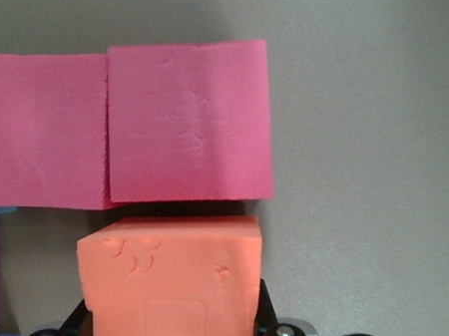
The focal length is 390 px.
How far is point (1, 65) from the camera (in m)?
0.14
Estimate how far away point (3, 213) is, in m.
0.20
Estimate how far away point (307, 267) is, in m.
0.20
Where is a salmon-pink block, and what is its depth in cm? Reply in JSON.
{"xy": [173, 284], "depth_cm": 12.6}
